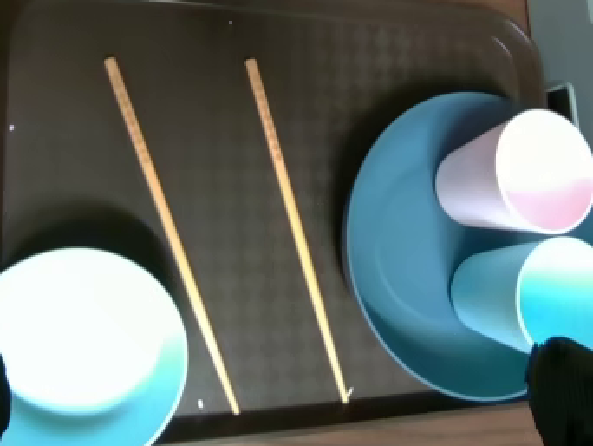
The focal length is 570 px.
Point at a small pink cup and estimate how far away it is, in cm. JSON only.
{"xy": [515, 177], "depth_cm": 36.3}
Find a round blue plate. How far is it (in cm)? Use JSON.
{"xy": [408, 245], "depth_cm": 40.2}
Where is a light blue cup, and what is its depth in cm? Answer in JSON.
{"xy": [534, 290], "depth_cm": 37.1}
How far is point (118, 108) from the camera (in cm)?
36.1
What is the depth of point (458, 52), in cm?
44.1
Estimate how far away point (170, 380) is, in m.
0.308
